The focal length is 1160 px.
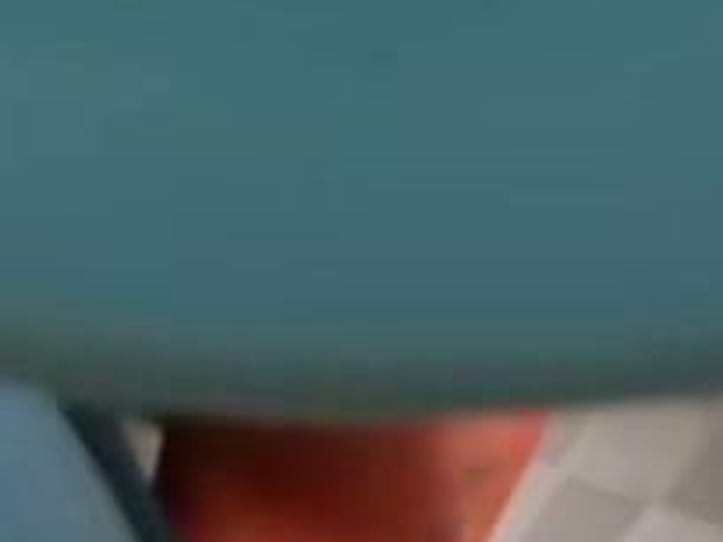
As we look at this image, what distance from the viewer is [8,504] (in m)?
0.112

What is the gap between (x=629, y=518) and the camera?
0.136 metres

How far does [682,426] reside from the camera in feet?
0.427

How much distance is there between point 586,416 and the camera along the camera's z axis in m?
0.127
